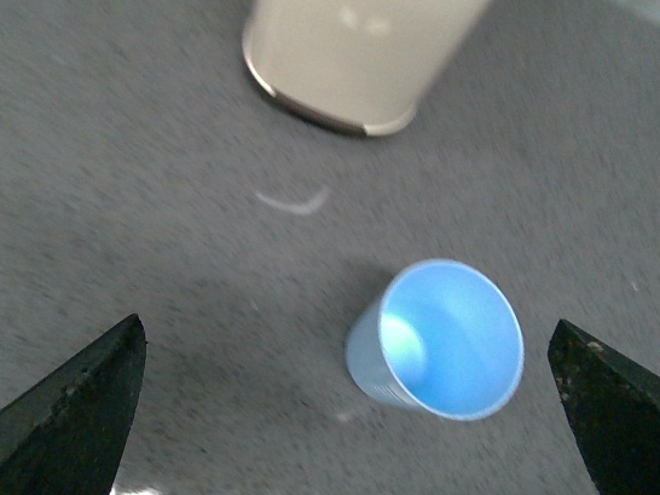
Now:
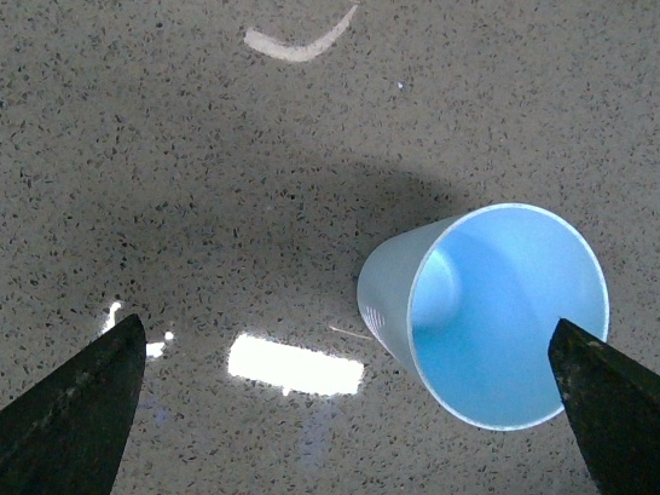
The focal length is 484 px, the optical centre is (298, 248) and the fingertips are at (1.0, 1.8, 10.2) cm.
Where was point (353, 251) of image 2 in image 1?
[342, 323]
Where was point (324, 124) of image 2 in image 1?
[320, 234]
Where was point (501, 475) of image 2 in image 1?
out of view
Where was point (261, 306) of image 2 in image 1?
[272, 362]
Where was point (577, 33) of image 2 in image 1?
[494, 182]
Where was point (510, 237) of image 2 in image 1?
[446, 296]
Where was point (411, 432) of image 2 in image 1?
[396, 482]
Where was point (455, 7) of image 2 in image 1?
[407, 164]
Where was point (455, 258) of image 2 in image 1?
[416, 326]
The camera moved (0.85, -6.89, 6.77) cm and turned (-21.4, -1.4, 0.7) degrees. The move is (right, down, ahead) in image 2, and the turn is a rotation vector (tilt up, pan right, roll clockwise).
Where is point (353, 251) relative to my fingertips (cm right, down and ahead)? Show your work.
Match in image 1: (342, 323)
Lens distortion: small
With the camera's turn undone = (342, 323) rotated by (21.4, 1.4, -0.7) degrees = (355, 139)
Disparity in y = 139 - 251 = -112 px
Pixels from centre = 139 - 248 = -109 px
Depth = (focal length * move down - pixels from centre * move ahead) / disparity = (484 * (-6.89) - (-109) * 6.77) / (-112) = (-3334.76 - (-737.93)) / (-112) = -2596.83 / (-112) = 23.2 cm
Right of the camera = (x - centre x) * depth / focal length = (353 - 298) * 23.2 / 484 = 2.6 cm
Down from the camera = (y - centre y) * depth / focal length = (251 - 248) * 23.2 / 484 = 0.1 cm
Offset = (right, down, depth) - fingertips = (2.6, 0.1, 23.2) - (1.0, 1.8, 10.2) = (1.6, -1.7, 13.0) cm
Would the fingertips close on that exact spot? no
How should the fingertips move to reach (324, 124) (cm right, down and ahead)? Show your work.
Match in image 1: (320, 234)
Lens distortion: small
With the camera's turn undone = (320, 234) rotated by (21.4, 1.4, -0.7) degrees = (333, 41)
Disparity in y = 41 - 124 = -83 px
Pixels from centre = 41 - 248 = -207 px
Depth = (focal length * move down - pixels from centre * move ahead) / disparity = (484 * (-6.89) - (-207) * 6.77) / (-83) = (-3334.76 - (-1401.39)) / (-83) = -1933.37 / (-83) = 23.3 cm
Right of the camera = (x - centre x) * depth / focal length = (324 - 298) * 23.3 / 484 = 1.3 cm
Down from the camera = (y - centre y) * depth / focal length = (124 - 248) * 23.3 / 484 = -6.0 cm
Offset = (right, down, depth) - fingertips = (1.3, -6.0, 23.3) - (1.0, 1.8, 10.2) = (0.3, -7.8, 13.1) cm
Would the fingertips close on that exact spot? no
